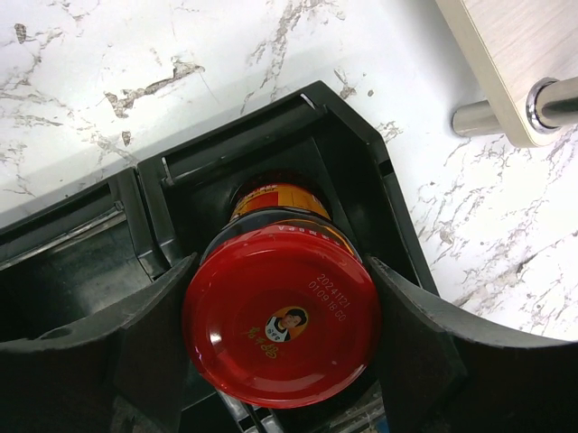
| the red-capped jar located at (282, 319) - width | 6.2 cm. |
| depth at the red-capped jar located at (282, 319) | 11.0 cm. |
